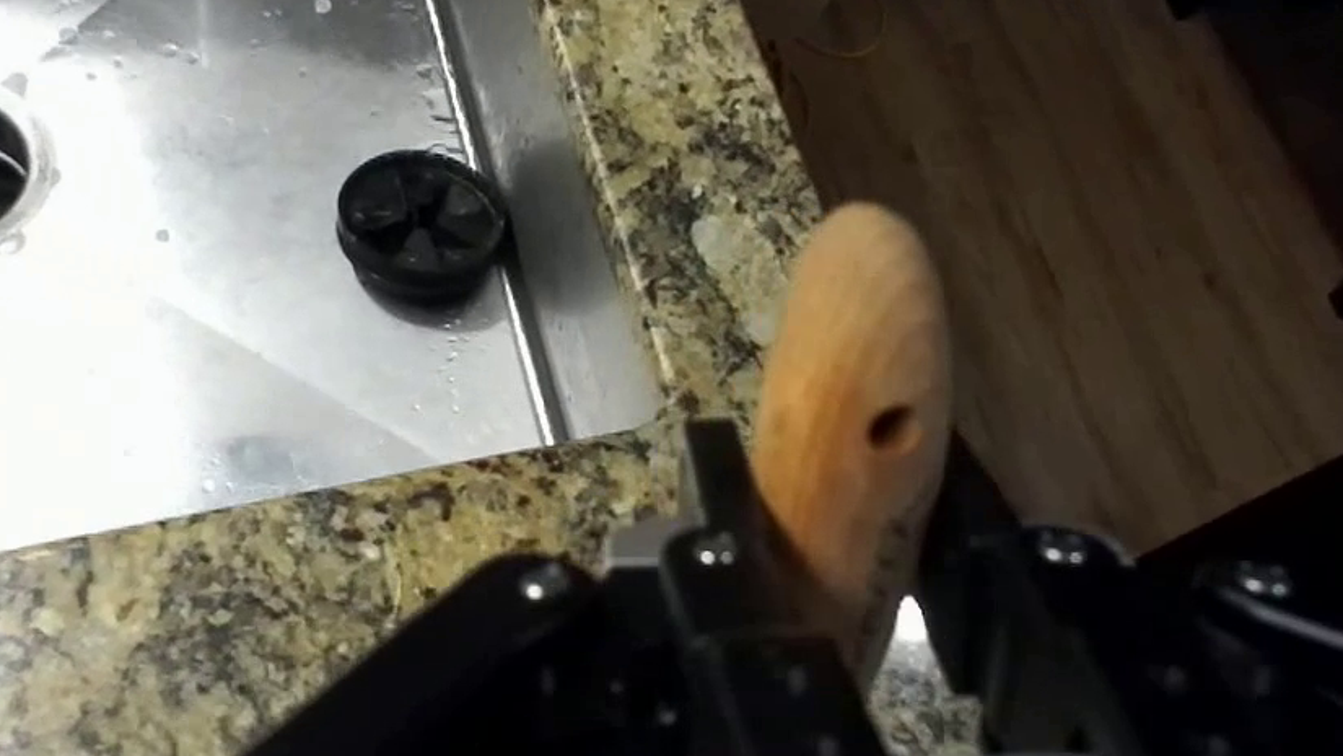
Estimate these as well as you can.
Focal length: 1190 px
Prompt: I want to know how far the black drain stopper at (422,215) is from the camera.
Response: About 60.8 centimeters

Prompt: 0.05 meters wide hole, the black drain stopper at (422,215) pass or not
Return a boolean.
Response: False

